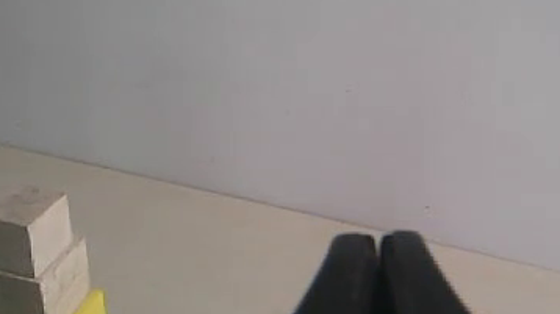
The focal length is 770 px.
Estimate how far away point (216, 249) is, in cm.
79.5
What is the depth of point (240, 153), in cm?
85.3
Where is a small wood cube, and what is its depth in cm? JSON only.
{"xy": [24, 230], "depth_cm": 46.4}
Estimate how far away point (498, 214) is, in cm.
78.3
